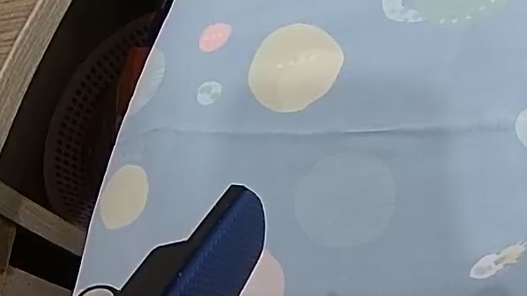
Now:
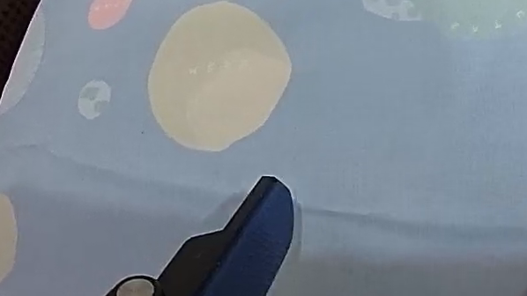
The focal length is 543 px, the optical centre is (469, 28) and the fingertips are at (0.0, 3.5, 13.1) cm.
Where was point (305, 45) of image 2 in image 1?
[351, 42]
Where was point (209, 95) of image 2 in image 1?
[291, 79]
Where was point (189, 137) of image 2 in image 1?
[278, 105]
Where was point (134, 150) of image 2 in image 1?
[239, 118]
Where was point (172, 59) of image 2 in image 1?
[264, 61]
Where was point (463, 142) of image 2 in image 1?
[449, 83]
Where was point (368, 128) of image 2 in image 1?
[392, 83]
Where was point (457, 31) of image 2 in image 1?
[444, 23]
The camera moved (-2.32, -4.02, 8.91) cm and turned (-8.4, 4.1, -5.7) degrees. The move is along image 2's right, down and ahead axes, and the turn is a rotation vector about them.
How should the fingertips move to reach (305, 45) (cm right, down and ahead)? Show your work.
In image 1: (351, 42)
Lens distortion: small
Corrected for the turn = (351, 42) rotated by (8.4, -4.1, 5.7) degrees = (312, -52)
Shift in y = -52 - 45 = -97 px
Pixels from centre = -52 - 28 = -80 px
Depth = (focal length * move down - pixels from centre * move ahead) / shift = (543 * (-4.02) - (-80) * 8.91) / (-97) = (-2182.86 - (-712.8)) / (-97) = -1470.06 / (-97) = 15.2 cm
Right of the camera ~ -4.8 cm
Down from the camera ~ 0.5 cm
From the fingertips = (right, down, depth) - fingertips = (-4.8, 0.5, 15.2) - (0.0, 3.5, 13.1) = (-4.8, -3.0, 2.1) cm
Between the fingers? no
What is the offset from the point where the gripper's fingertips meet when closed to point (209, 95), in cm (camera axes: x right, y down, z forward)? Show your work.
In image 1: (291, 79)
Lens distortion: large, but it mostly cancels out here
Corrected for the turn = (291, 79) rotated by (8.4, -4.1, 5.7) degrees = (247, -21)
Shift in y = -21 - 95 = -116 px
Pixels from centre = -21 - 28 = -49 px
Depth = (focal length * move down - pixels from centre * move ahead) / shift = (543 * (-4.02) - (-49) * 8.91) / (-116) = (-2182.86 - (-436.59)) / (-116) = -1746.27 / (-116) = 15.1 cm
Right of the camera ~ -8.0 cm
Down from the camera ~ 2.0 cm
From the fingertips = (right, down, depth) - fingertips = (-8.0, 2.0, 15.1) - (0.0, 3.5, 13.1) = (-8.0, -1.5, 2.0) cm
Between the fingers? no
